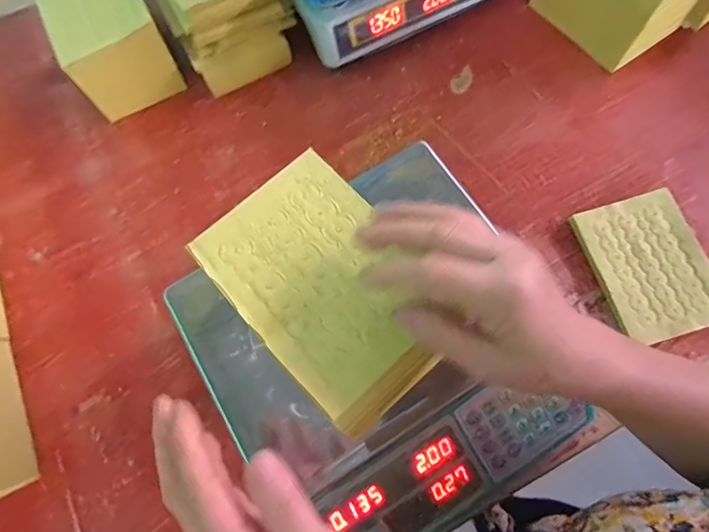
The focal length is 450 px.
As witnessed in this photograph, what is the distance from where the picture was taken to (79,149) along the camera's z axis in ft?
2.00

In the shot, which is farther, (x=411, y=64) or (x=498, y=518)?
(x=411, y=64)

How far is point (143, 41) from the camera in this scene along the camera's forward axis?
1.793ft

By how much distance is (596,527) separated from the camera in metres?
0.28

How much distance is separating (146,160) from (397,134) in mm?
325

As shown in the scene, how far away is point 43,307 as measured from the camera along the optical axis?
1.774 ft

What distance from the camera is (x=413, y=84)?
1.966 ft

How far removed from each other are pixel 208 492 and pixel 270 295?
0.12 m

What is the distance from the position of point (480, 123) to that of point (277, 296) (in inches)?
15.67

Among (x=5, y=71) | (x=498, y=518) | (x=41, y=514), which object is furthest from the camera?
(x=5, y=71)

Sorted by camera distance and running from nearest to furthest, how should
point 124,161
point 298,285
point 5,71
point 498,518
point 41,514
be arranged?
1. point 298,285
2. point 41,514
3. point 498,518
4. point 124,161
5. point 5,71

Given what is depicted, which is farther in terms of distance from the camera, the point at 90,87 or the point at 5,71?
the point at 5,71

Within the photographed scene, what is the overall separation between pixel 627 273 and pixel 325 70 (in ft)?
1.49

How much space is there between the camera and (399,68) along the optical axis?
611 mm

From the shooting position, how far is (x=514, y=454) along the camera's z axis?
0.41 m

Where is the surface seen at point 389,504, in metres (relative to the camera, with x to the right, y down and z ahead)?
(0.031, 0.207, 0.390)

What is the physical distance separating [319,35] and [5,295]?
1.608ft

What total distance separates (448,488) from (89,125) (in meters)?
0.63

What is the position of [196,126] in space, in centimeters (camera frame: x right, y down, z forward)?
(-20.7, -18.4, 60.1)

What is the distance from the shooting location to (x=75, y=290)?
54.4 centimetres

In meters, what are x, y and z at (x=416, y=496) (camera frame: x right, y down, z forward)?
(0.055, 0.203, 0.395)

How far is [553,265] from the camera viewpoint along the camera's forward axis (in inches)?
20.02

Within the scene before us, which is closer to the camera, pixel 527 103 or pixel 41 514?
pixel 41 514
